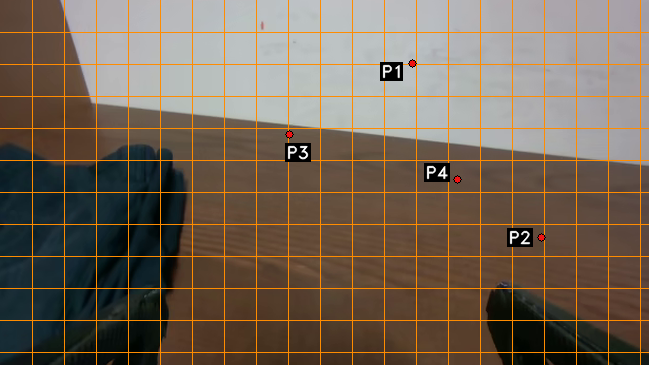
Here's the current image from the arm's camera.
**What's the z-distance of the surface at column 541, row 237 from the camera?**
I'd say 39.0 cm.

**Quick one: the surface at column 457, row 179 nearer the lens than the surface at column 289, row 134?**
yes

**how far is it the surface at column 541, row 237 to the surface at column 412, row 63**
It's about 31.4 cm.

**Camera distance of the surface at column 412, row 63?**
It's about 54.0 cm away.

